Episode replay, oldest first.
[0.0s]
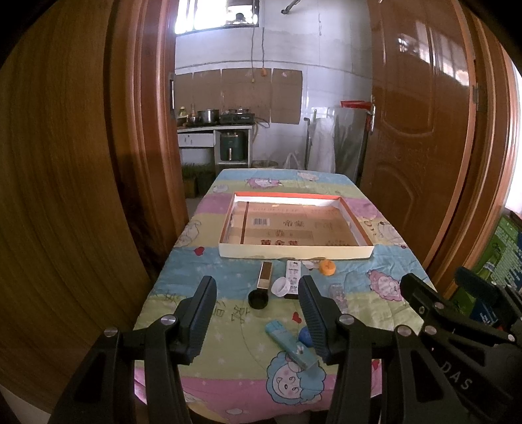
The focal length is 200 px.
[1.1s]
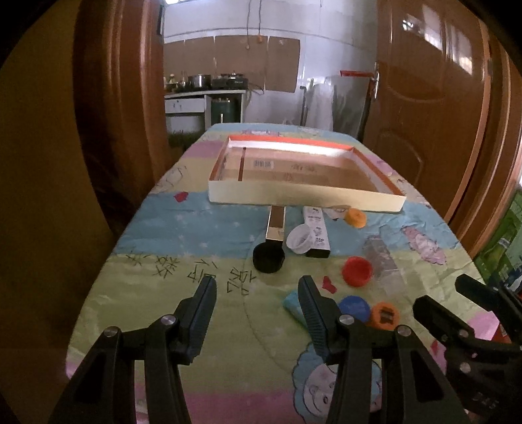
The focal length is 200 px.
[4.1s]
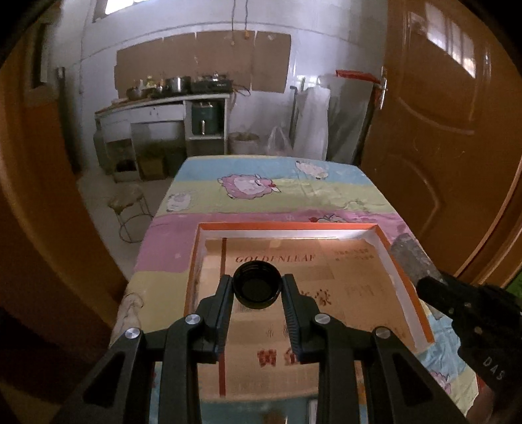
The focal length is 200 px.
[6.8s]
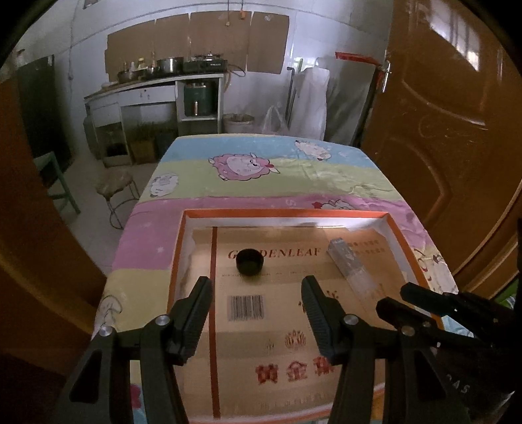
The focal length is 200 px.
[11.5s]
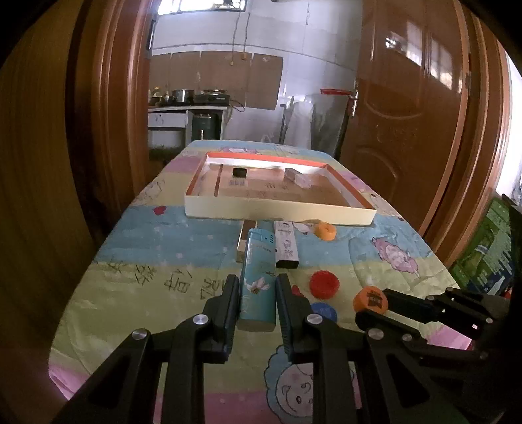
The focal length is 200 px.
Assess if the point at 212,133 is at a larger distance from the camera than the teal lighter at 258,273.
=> yep
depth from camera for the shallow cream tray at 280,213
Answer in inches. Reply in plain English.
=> Roughly 11 inches from the viewpoint.
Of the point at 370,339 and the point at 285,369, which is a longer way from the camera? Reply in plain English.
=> The point at 285,369.
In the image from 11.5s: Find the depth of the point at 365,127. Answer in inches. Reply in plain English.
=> 38 inches, roughly.
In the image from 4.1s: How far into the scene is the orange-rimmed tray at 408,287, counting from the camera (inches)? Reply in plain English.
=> Estimated at 9 inches.
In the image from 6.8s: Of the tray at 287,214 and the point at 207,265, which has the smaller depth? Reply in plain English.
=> The point at 207,265 is closer.
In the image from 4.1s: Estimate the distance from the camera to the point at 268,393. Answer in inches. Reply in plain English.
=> 6 inches or so.
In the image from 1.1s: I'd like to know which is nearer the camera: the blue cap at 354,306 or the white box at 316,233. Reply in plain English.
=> The blue cap is nearer.
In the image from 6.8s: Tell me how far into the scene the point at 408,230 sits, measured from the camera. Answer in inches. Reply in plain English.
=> That's 12 inches.
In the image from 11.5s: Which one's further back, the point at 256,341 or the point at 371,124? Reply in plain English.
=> The point at 371,124, by depth.
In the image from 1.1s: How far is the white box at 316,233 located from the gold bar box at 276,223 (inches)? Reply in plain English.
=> Around 2 inches.
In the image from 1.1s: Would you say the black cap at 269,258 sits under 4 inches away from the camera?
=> nope
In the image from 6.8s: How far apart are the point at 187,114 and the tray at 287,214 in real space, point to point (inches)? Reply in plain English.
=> 61 inches
